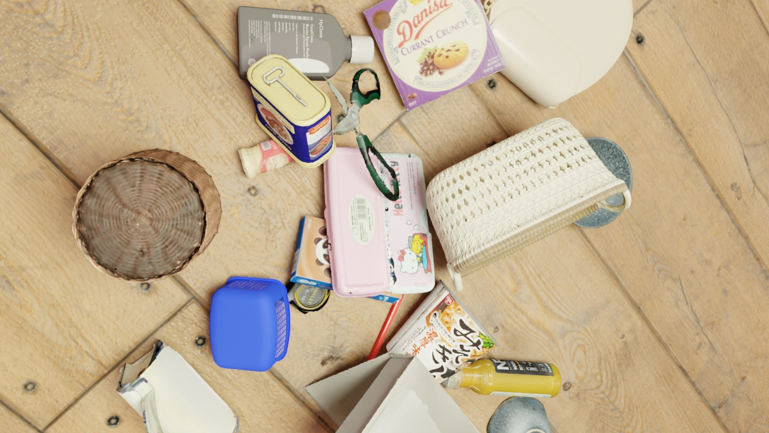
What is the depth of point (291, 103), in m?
0.642
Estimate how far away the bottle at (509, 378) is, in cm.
84.5
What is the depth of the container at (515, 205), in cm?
72.5
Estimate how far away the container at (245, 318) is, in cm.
71.0
